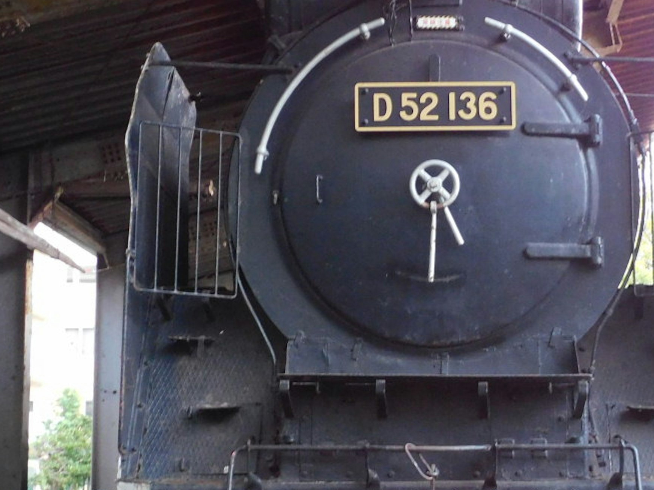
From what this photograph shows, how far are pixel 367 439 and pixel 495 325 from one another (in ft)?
2.48

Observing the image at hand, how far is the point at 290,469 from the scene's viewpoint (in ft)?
16.2

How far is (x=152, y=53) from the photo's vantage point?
5528mm

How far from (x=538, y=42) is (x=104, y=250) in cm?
1054

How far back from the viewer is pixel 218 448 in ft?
17.2

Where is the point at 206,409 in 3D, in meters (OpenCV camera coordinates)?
(-0.54, 0.75, 5.22)

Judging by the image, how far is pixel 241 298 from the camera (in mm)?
5417

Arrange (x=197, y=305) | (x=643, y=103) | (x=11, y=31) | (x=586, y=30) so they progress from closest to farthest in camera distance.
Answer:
1. (x=197, y=305)
2. (x=11, y=31)
3. (x=586, y=30)
4. (x=643, y=103)

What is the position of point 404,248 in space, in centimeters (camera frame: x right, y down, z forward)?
(34, 2, 500)

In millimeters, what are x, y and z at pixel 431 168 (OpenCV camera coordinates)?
(460, -336, 5011)

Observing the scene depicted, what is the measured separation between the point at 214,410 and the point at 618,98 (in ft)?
7.76

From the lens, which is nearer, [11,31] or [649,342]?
[649,342]

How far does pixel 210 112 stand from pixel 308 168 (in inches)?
262

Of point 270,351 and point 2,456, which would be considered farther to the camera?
point 2,456

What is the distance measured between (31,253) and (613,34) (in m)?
5.84

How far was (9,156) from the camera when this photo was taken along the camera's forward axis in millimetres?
11337

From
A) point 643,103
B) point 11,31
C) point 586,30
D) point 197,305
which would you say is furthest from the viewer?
point 643,103

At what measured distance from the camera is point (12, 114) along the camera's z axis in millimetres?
10539

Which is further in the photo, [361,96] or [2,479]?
[2,479]

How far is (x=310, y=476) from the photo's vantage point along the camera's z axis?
4.88m

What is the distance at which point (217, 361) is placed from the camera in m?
5.39

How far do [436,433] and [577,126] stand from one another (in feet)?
5.00

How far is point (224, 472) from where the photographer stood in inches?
202
